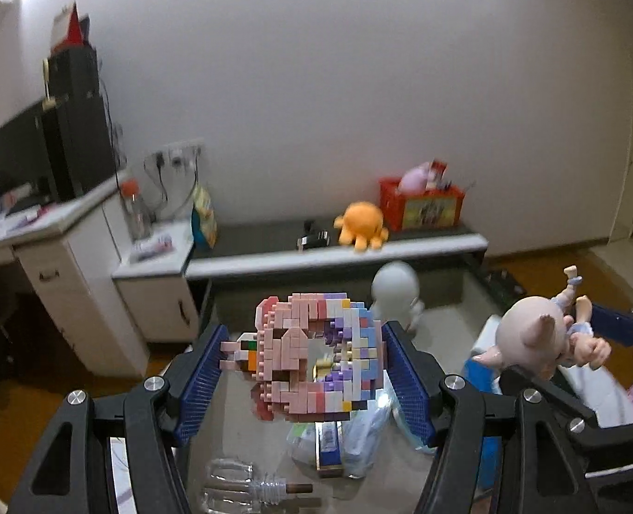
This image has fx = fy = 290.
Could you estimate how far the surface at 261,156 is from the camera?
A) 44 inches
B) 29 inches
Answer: A)
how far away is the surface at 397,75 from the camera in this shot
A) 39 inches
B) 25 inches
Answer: A)
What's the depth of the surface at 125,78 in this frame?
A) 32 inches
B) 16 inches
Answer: A)
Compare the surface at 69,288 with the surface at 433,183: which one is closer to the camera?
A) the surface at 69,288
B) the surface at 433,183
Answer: A)
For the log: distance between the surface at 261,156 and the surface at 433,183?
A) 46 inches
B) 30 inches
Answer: B)
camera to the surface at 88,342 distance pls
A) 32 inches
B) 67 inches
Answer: A)
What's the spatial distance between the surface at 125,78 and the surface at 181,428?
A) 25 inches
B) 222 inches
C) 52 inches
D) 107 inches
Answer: C)
